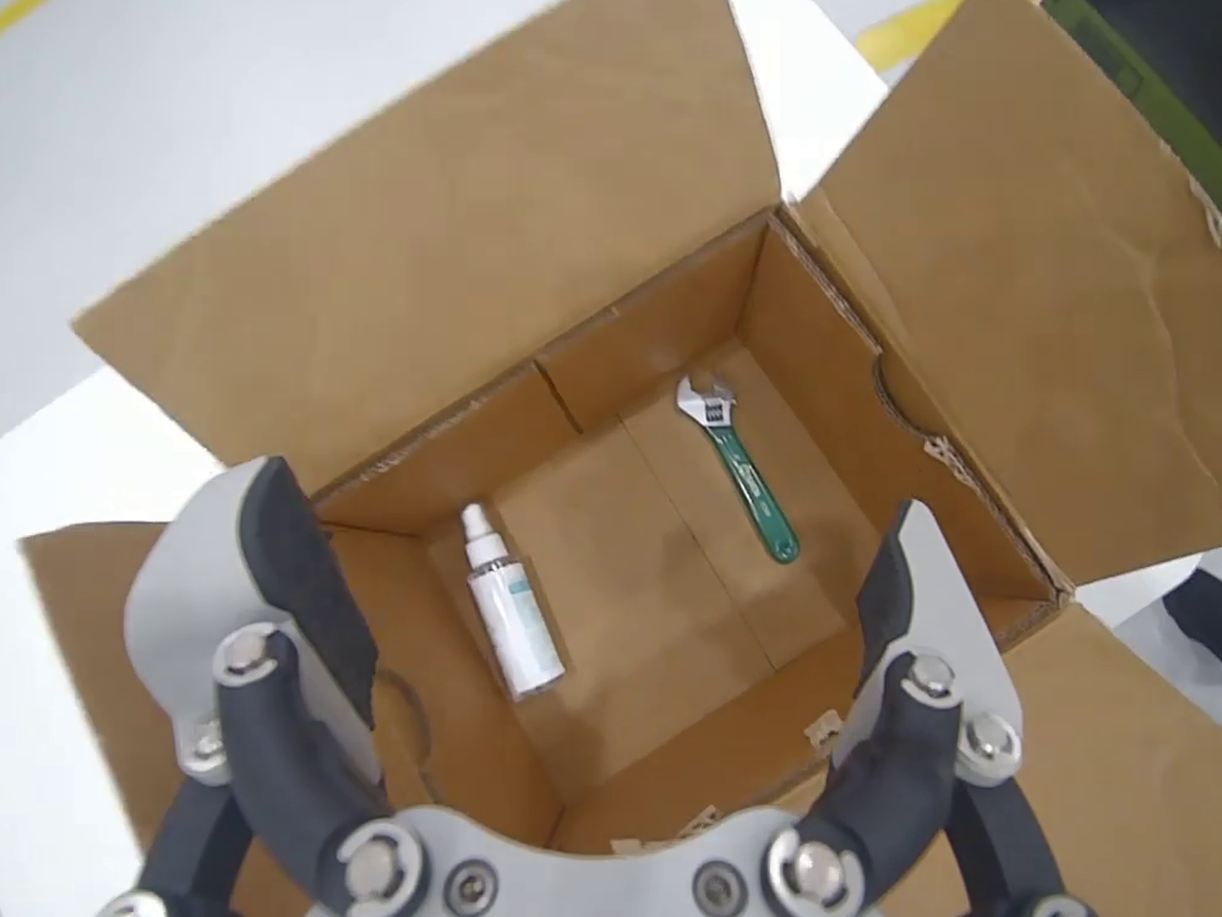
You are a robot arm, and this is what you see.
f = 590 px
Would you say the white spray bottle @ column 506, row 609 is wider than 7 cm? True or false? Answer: False.
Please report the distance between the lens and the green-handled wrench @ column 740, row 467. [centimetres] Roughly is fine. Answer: 42 cm.
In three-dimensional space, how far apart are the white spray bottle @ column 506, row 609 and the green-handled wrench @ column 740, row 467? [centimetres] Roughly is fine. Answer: 19 cm.
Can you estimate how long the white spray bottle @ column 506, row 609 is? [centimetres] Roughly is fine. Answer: 14 cm.
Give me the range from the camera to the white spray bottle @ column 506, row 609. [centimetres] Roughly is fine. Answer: 40 cm.
